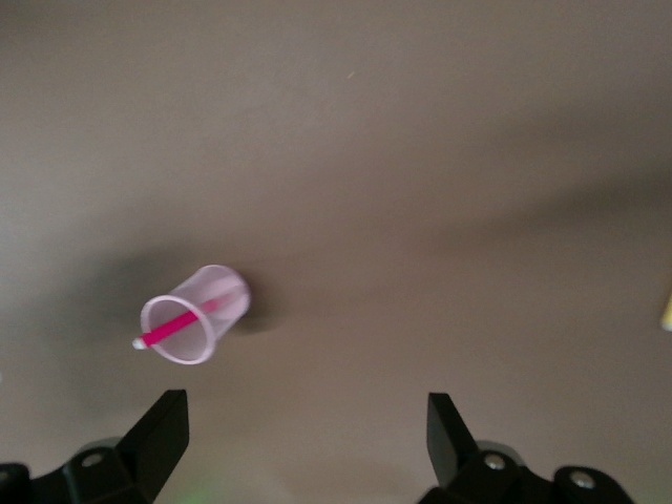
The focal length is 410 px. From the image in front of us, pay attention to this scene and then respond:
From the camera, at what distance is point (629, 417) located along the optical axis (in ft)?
1.505

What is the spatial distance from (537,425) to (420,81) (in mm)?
424

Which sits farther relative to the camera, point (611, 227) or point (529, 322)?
point (529, 322)

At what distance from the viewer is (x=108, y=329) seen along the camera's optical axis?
0.632 m

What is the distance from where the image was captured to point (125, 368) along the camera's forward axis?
65.6 centimetres

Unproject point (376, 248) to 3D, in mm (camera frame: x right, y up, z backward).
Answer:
(43, 6, -463)

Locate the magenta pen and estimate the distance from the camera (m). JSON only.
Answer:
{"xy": [167, 330], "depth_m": 0.468}

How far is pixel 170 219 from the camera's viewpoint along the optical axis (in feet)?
1.716

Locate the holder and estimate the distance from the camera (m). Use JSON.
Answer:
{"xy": [226, 290], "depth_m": 0.495}

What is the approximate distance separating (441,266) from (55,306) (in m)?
0.606

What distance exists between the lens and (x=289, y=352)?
0.551 meters

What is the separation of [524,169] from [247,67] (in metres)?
0.301

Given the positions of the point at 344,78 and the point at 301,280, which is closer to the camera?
the point at 344,78

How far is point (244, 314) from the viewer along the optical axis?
1.791 feet

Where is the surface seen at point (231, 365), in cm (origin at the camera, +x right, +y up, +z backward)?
(-15.6, -16.4, -59.1)

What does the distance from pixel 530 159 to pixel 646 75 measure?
0.354 feet

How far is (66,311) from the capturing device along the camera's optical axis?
643 millimetres

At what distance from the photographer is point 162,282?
1.859 feet

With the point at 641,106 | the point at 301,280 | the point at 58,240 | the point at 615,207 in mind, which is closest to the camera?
the point at 641,106
